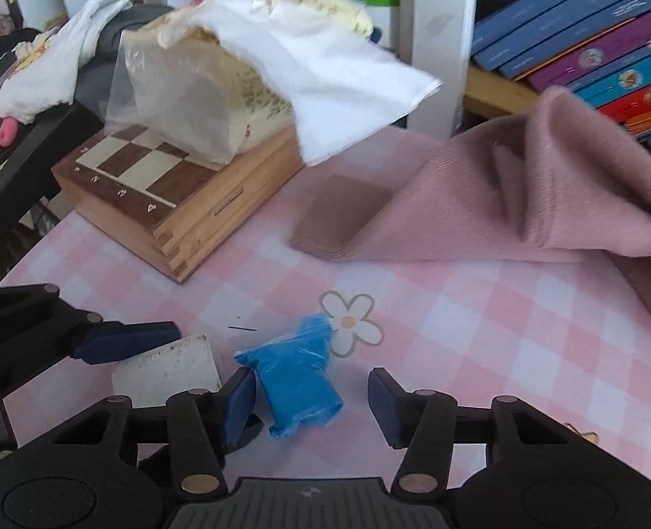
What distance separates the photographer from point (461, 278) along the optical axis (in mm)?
197

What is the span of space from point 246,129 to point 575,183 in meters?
0.17

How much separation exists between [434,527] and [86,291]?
0.23 metres

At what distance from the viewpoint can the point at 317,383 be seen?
0.472ft

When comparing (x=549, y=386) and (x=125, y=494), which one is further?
(x=549, y=386)

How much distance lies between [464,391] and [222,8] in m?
0.20

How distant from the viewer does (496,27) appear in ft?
0.82

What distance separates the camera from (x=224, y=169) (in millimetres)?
190

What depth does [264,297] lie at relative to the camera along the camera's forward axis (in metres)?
0.20

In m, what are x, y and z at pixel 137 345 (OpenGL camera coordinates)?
(-0.084, -0.036, -0.148)

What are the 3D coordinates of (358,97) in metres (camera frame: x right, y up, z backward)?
(0.013, 0.064, -0.131)

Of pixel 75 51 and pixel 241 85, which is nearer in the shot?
pixel 241 85

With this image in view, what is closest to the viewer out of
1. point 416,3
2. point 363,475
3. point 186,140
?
point 363,475

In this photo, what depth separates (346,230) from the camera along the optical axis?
212mm

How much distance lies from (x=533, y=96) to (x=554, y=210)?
0.587 feet

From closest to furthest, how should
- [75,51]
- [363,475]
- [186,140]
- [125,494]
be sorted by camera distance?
1. [125,494]
2. [363,475]
3. [186,140]
4. [75,51]

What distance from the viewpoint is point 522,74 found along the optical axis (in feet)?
0.88

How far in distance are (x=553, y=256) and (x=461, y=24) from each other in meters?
0.17

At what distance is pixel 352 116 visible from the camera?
0.13m

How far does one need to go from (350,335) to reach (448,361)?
0.05m

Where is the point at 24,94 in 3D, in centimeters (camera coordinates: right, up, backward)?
(-35.5, 21.3, -29.8)

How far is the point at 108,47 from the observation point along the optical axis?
30.4 centimetres

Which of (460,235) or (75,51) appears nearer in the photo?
(460,235)
